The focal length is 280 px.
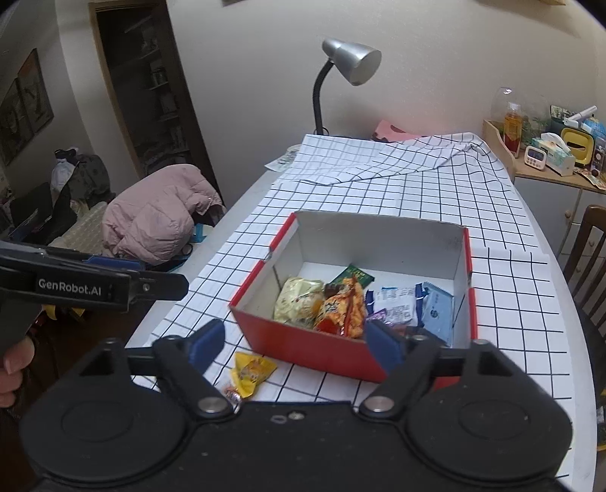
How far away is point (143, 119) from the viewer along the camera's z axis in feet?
9.310

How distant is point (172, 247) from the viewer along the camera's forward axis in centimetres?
99.5

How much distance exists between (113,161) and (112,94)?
542mm

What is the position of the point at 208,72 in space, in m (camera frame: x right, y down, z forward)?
(-0.399, -0.823, 1.012)

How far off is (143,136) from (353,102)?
123.93 inches

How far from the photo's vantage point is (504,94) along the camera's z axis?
650mm

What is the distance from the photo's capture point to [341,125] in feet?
3.416

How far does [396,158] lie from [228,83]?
786 millimetres

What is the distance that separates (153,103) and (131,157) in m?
1.552

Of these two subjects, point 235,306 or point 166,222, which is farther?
point 166,222

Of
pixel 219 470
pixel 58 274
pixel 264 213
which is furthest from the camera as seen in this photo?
pixel 264 213

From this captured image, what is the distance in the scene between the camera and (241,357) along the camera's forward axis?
13.28 inches

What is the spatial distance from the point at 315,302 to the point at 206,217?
3.229 ft

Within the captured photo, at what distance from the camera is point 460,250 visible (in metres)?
0.381

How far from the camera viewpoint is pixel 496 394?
51 millimetres

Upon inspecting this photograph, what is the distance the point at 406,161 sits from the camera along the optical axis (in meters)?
0.785

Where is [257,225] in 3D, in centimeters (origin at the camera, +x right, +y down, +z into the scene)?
(-9.4, -7.5, 65.0)

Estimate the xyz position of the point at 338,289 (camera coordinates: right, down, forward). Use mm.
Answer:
(57, 46, 399)

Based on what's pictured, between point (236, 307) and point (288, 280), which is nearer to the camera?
point (236, 307)

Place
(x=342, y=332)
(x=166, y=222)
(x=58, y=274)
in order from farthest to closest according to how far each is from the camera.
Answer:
(x=166, y=222) > (x=342, y=332) > (x=58, y=274)

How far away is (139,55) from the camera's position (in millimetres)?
2216

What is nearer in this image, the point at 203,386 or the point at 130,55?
the point at 203,386

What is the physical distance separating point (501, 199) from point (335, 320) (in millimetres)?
577
